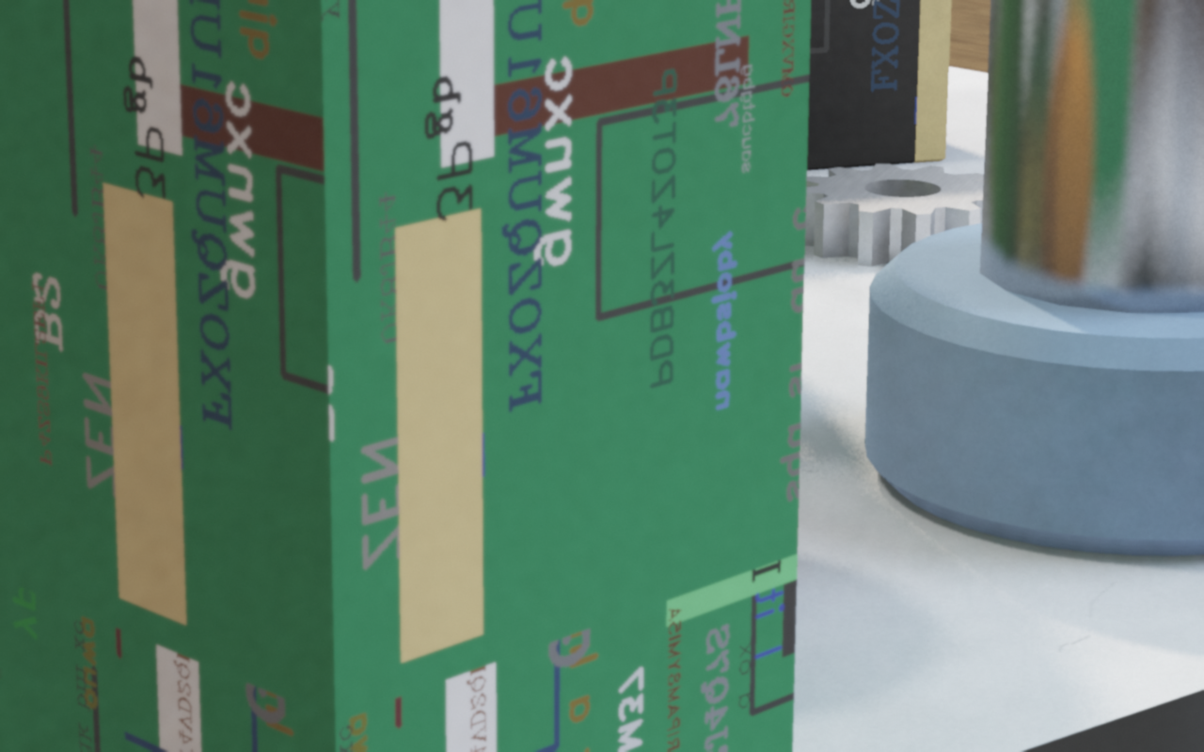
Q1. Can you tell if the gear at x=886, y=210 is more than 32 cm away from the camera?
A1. Yes

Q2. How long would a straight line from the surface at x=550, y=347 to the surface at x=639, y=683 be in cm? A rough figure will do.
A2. About 4 cm

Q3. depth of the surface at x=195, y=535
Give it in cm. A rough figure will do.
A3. About 29 cm

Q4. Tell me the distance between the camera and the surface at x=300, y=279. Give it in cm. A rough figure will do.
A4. About 28 cm

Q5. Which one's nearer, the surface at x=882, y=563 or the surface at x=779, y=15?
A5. The surface at x=779, y=15

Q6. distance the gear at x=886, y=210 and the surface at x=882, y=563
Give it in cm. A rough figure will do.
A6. About 18 cm

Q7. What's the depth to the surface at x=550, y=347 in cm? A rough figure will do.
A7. About 29 cm

